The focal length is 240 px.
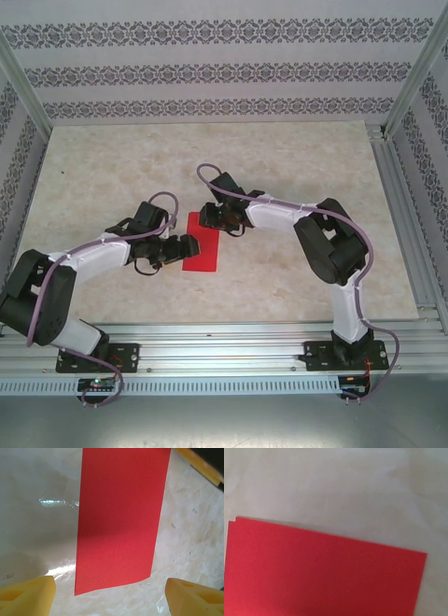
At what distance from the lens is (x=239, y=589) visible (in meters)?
0.122

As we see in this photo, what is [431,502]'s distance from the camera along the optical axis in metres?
0.094

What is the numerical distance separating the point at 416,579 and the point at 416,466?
1.64 inches

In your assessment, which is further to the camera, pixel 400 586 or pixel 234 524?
pixel 234 524

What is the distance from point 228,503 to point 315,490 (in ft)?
0.165

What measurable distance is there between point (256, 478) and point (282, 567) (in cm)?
4.5

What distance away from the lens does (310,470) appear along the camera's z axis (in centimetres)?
11.0

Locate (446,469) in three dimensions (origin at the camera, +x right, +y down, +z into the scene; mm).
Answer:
(39, -22, 92)

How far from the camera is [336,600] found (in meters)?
0.104

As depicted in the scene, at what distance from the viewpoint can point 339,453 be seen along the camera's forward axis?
0.345ft

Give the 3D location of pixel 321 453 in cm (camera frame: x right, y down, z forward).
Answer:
(-0.7, -3.3, 10.8)

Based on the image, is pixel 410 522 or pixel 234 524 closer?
pixel 410 522

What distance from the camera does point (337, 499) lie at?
0.105 m

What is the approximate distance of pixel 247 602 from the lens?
0.394ft

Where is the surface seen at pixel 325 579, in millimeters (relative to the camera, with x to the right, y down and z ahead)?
(-5, 21, 106)

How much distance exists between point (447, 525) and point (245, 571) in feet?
0.308

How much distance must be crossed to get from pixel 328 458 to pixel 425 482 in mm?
40

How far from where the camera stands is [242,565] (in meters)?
0.121

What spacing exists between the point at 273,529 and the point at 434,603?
7.5 cm

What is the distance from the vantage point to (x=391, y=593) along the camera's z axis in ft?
0.318
